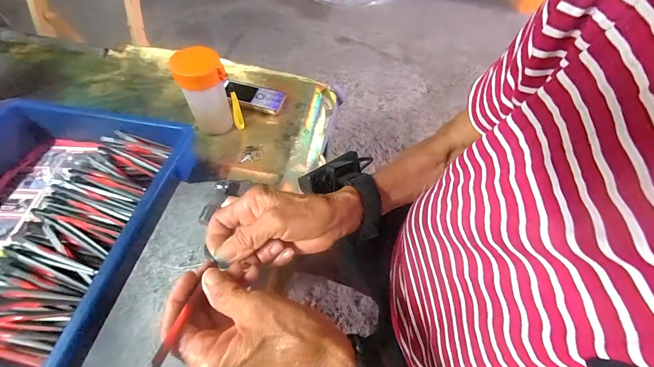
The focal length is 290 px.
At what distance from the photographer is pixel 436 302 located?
261 mm

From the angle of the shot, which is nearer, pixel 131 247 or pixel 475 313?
pixel 475 313

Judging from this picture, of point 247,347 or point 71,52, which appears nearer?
point 247,347

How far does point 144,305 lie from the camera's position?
1.009 ft

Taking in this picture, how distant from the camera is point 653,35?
0.14 meters

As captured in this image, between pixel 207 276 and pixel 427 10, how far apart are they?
2076 millimetres

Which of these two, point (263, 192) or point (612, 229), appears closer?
point (612, 229)

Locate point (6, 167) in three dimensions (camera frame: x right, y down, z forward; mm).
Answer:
(-470, -24, 432)

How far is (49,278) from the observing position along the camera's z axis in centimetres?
31.3

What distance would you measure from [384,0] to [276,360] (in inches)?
87.65

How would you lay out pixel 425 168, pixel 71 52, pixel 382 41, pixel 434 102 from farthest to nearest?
pixel 382 41 > pixel 434 102 > pixel 71 52 > pixel 425 168

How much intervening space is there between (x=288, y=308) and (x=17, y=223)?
44.4 cm

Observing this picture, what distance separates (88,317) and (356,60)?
5.091 feet

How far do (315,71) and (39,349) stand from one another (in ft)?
4.61

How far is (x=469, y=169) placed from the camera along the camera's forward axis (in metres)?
0.25

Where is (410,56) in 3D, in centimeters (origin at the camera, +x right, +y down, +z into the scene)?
(45.8, -69.4, 161.0)

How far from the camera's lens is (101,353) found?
281mm

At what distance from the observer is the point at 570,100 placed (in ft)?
0.56

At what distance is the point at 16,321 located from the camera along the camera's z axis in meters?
0.28

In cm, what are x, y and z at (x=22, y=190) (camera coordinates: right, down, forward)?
(-44.2, 1.0, 42.8)

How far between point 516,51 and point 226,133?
44.3cm

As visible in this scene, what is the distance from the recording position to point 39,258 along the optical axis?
319 millimetres

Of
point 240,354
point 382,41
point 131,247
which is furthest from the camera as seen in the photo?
point 382,41
